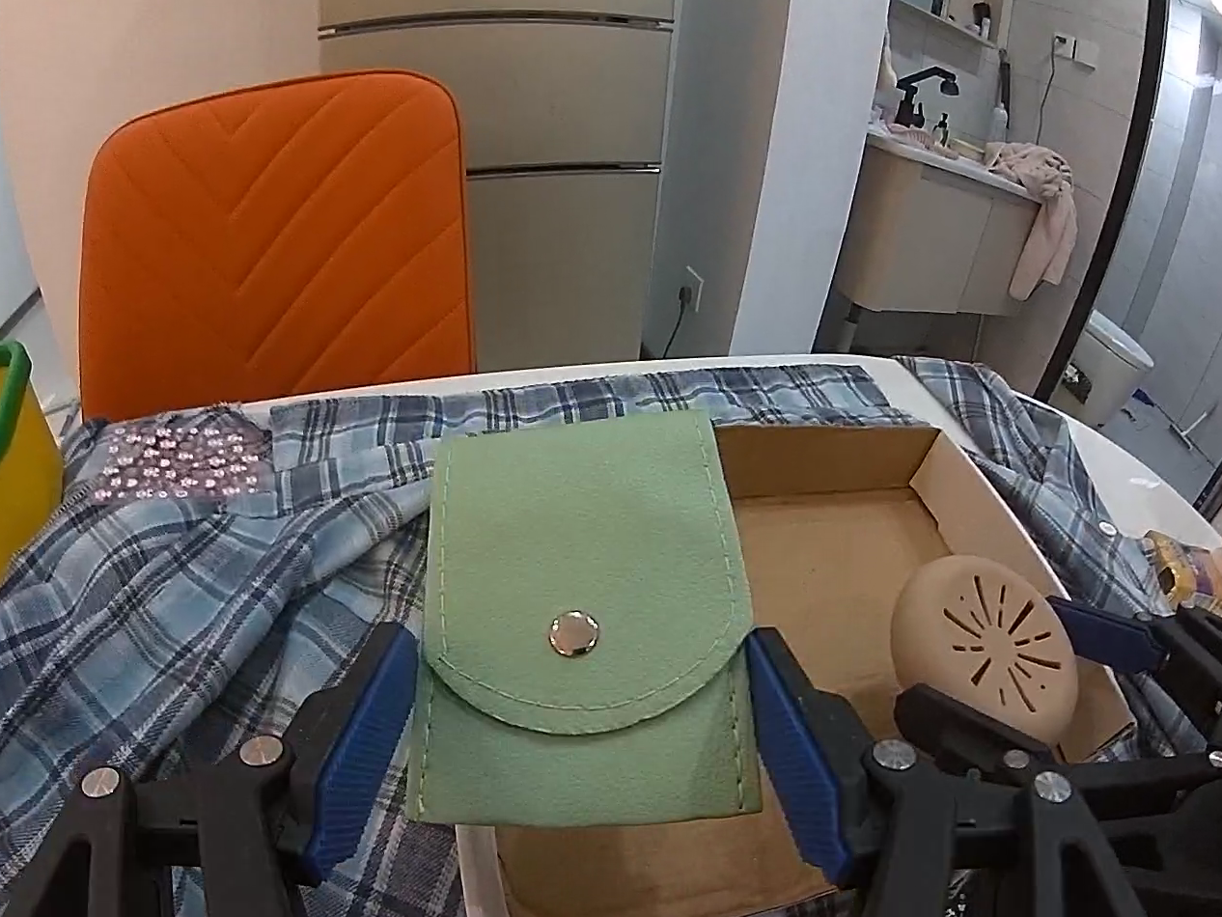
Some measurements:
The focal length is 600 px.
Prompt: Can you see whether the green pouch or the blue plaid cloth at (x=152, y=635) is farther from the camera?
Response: the blue plaid cloth

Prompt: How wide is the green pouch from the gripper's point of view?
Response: 6.6 cm

